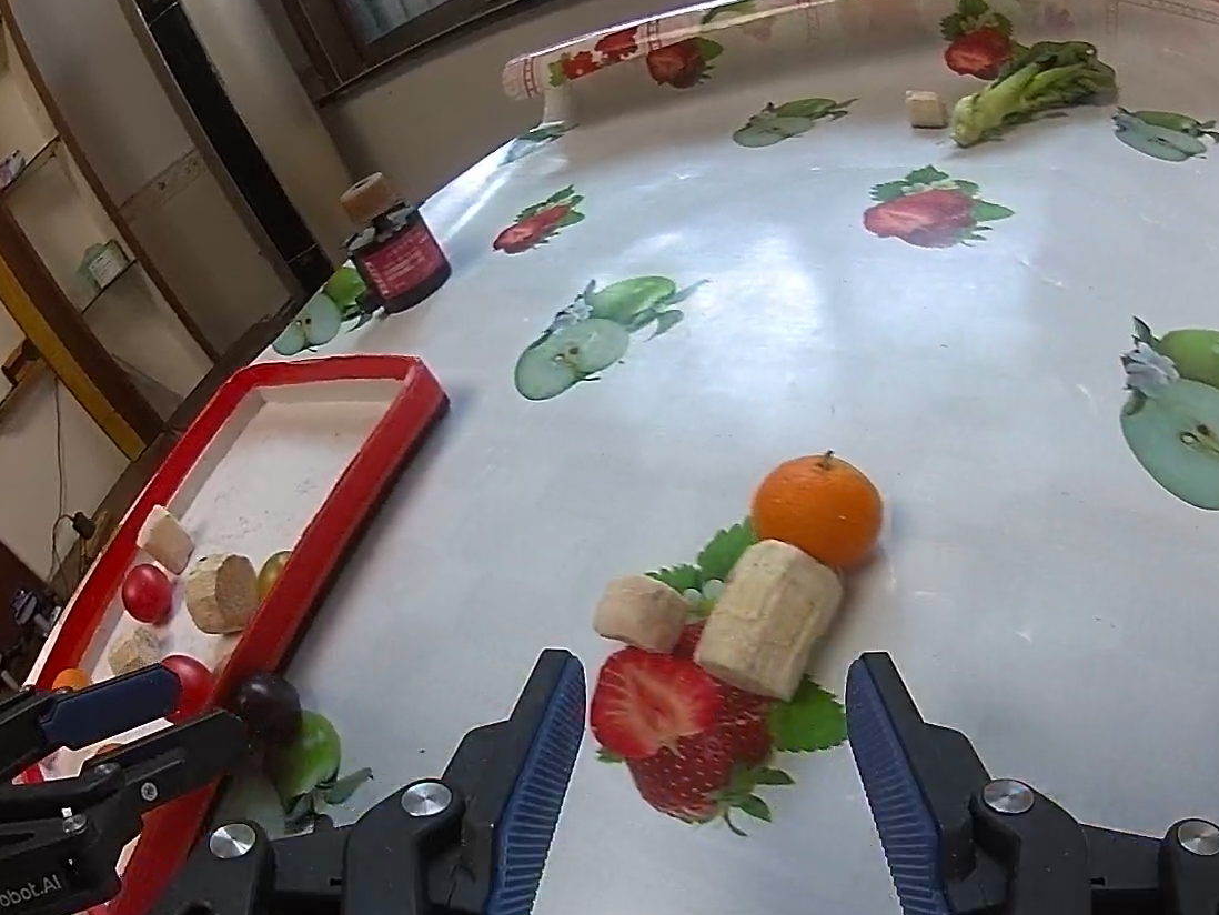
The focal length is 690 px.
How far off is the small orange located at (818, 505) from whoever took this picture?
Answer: roughly 18 centimetres
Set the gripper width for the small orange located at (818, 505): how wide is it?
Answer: roughly 3 centimetres
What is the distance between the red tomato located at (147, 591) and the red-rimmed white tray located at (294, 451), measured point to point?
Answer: roughly 12 centimetres
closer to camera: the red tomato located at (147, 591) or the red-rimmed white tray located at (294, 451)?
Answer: the red tomato
